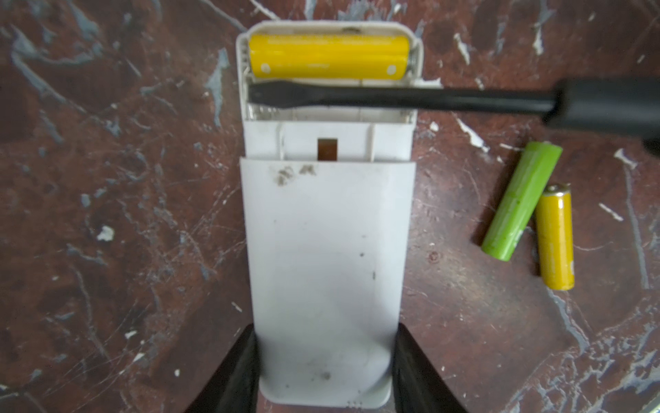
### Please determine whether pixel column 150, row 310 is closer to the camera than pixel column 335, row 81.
No

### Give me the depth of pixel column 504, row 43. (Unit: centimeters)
Approx. 8.0 cm

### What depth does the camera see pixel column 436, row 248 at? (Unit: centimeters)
Approx. 9.9 cm

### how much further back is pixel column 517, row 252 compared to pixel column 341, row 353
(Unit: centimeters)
Approx. 2.1 cm

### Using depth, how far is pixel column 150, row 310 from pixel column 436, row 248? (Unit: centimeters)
Approx. 12.2 cm

